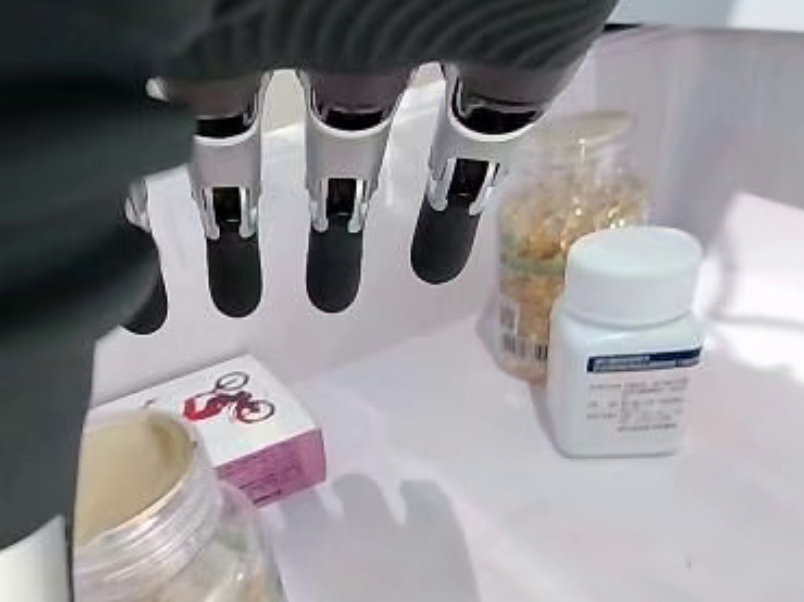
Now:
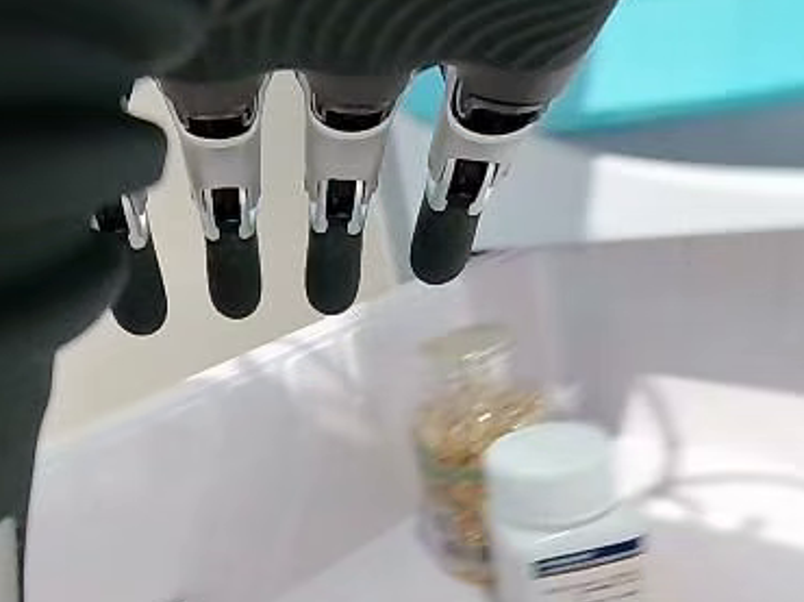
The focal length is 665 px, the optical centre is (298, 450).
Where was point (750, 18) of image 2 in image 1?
out of view
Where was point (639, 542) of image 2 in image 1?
[696, 353]
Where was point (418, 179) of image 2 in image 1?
out of view
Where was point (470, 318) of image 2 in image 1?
[592, 102]
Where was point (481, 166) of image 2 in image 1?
on the gripper
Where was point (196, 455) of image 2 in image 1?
[281, 211]
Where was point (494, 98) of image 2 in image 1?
on the gripper
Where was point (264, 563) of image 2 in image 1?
[328, 331]
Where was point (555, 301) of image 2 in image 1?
[687, 98]
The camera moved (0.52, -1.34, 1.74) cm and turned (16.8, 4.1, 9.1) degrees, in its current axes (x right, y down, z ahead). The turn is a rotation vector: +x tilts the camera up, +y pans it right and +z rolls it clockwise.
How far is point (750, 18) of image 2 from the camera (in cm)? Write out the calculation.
Same point in image 1: out of view, so can't triangulate
Depth by eye ≈ 17.0 cm
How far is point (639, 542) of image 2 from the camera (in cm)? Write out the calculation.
Same point in image 1: (696, 353)
Lens distortion: small
Corrected for the turn = (696, 353) rotated by (-16.8, -4.1, -9.1) degrees = (626, 493)
Disparity in y = 493 - 542 = -49 px
Pixels from centre = 493 - 450 = 43 px
Depth = (focal length * move down - pixels from centre * move ahead) / disparity = (665 * (-1.34) - 43 * 1.74) / (-49) = (-891.1 - 74.82) / (-49) = -965.92 / (-49) = 19.7 cm
